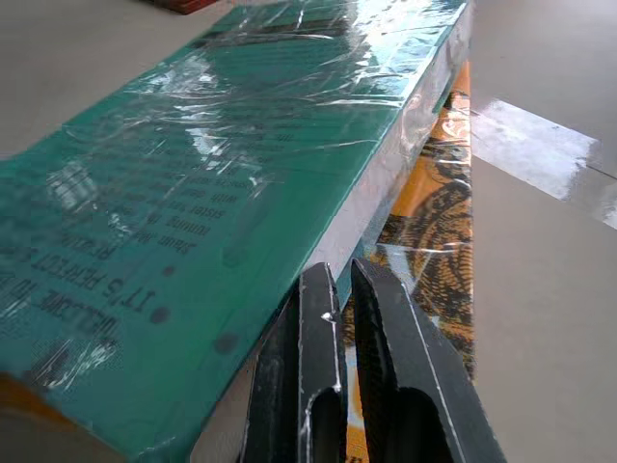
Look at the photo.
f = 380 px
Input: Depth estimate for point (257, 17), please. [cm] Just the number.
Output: 23.0
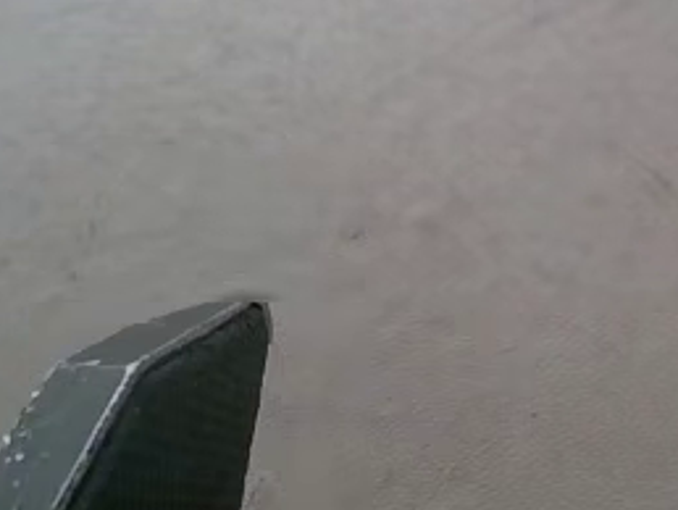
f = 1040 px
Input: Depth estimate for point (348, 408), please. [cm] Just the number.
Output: 12.7
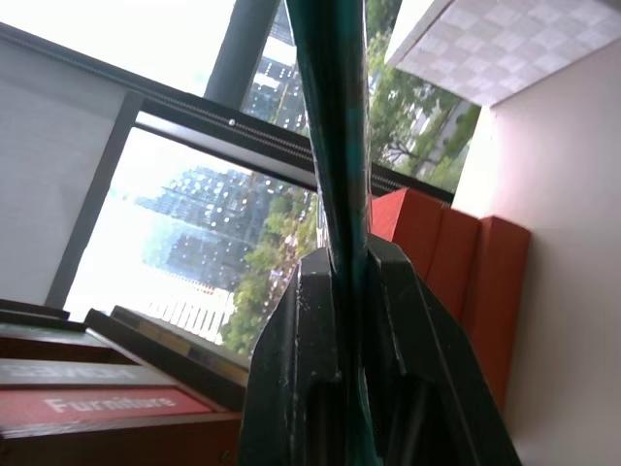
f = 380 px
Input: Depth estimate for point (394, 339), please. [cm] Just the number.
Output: 6.1
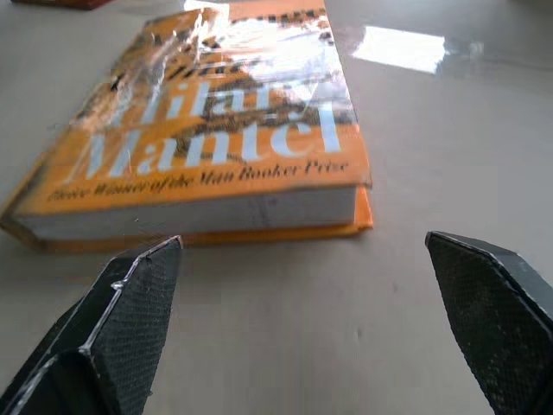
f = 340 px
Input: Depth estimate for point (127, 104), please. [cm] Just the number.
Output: 19.5
